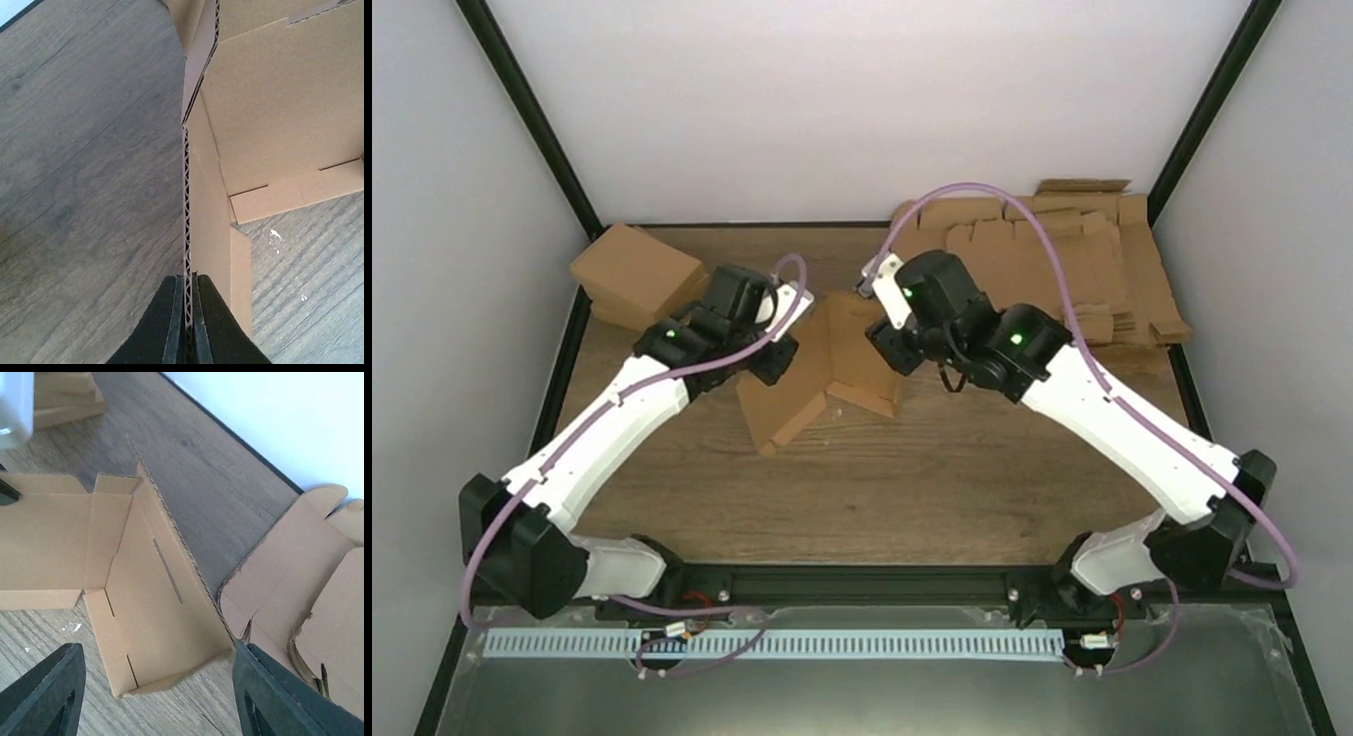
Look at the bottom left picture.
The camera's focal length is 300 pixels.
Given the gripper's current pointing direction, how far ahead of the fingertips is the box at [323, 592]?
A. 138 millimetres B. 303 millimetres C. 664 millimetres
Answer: B
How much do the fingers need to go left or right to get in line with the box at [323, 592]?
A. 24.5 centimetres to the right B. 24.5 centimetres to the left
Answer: A
